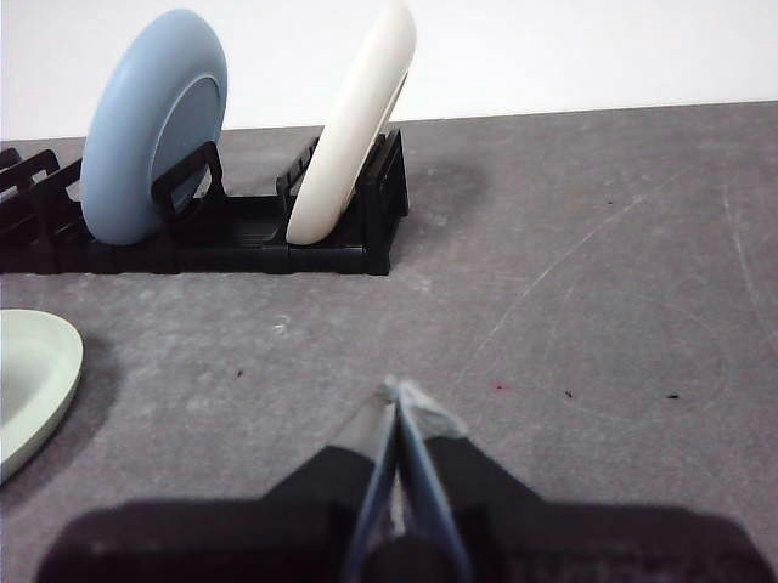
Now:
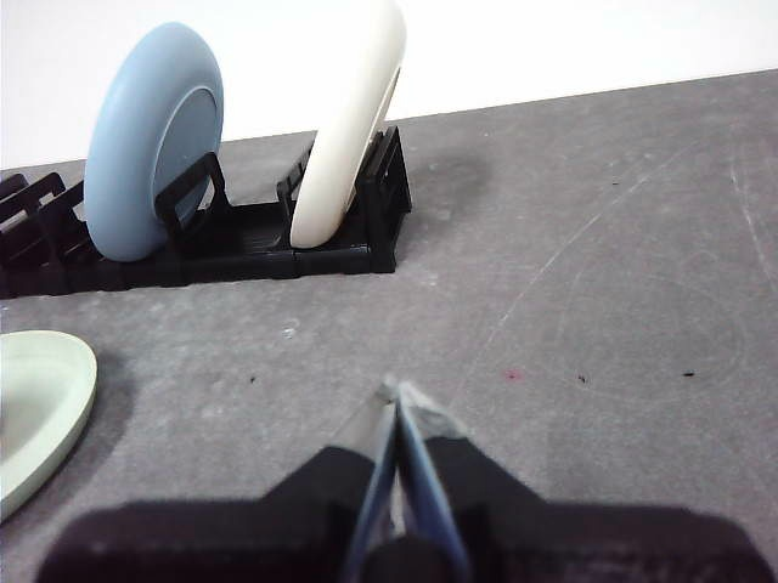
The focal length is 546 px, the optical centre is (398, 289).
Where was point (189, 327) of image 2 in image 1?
[177, 316]
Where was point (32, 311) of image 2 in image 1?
[17, 289]
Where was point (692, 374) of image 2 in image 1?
[676, 397]
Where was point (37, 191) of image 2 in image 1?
[30, 167]
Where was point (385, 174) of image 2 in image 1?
[385, 176]
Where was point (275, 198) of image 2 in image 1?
[273, 192]
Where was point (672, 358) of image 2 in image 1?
[658, 380]
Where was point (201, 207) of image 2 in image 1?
[196, 195]
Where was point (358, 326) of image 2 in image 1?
[349, 326]
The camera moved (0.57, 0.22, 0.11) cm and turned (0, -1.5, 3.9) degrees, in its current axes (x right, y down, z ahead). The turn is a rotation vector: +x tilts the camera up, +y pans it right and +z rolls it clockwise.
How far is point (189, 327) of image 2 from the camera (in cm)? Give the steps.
In image 1: (177, 316)
Lens distortion: small
Corrected for the turn = (177, 316) rotated by (0, 1.5, -3.9) degrees = (196, 330)
Parallax in x = 196 - 189 = 7 px, too small to triangulate
Depth: about 41.0 cm
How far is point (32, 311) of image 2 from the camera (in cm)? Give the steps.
In image 1: (17, 289)
Lens distortion: small
Corrected for the turn = (17, 289) rotated by (0, 1.5, -3.9) degrees = (39, 314)
Parallax in x = 39 - 32 = 7 px, too small to triangulate
Depth: about 47.2 cm
